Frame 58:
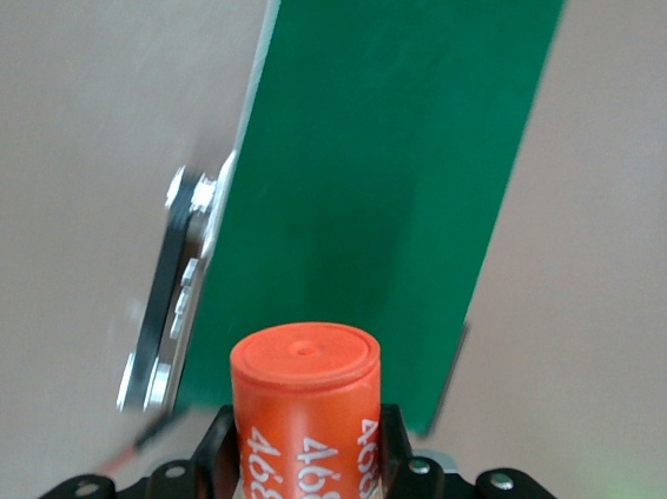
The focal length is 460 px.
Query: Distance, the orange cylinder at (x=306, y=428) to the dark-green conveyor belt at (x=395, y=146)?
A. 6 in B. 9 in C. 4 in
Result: A.
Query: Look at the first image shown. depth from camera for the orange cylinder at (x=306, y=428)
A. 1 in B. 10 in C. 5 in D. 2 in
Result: C.
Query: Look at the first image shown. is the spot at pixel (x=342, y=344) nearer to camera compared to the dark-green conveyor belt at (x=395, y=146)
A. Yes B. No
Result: A.
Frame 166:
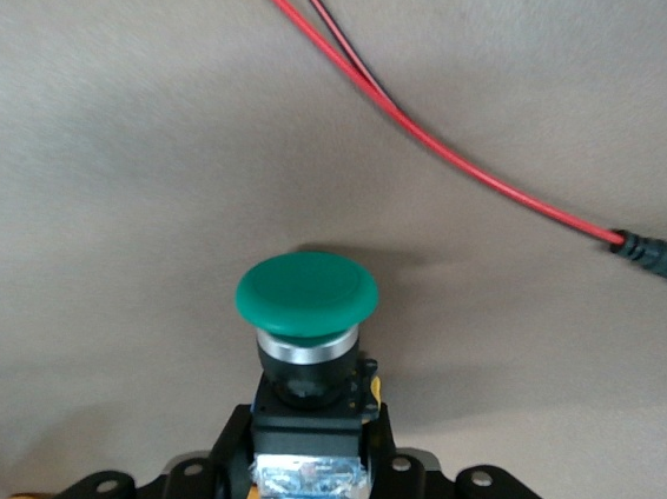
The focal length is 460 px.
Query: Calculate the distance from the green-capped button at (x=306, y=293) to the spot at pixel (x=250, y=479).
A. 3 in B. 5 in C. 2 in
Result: A.
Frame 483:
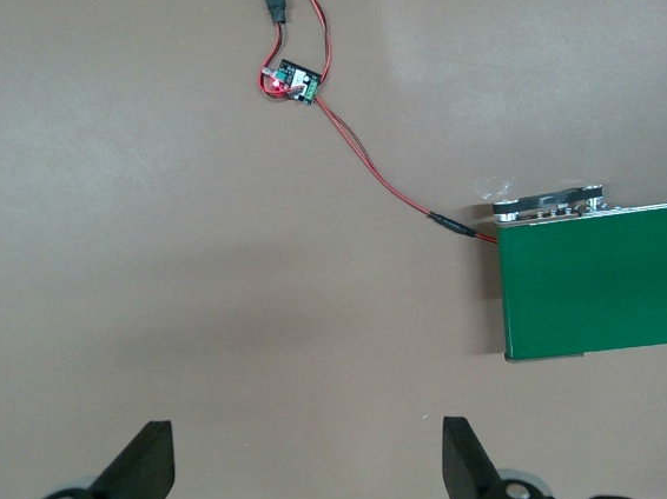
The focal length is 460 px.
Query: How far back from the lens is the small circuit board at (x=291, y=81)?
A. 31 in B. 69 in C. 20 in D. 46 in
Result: C.
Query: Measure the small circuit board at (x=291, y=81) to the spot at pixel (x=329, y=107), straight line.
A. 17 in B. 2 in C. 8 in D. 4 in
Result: B.
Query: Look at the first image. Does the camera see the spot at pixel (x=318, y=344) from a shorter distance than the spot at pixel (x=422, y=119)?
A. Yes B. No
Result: A.
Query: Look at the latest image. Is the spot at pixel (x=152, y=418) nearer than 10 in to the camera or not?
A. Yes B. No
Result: B.
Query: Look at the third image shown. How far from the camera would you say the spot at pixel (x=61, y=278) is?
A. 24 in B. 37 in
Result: A.
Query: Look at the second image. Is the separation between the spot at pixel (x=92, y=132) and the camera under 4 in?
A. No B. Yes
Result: A.
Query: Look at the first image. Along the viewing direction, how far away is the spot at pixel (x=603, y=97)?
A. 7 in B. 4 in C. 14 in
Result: C.
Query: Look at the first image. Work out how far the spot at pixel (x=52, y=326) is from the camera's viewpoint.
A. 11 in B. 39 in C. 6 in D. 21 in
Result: A.
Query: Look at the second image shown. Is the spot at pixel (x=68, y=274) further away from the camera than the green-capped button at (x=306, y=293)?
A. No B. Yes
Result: B.
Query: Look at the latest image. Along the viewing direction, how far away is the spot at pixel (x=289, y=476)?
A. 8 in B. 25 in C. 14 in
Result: B.
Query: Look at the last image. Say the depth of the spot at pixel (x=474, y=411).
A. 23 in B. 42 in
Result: A.
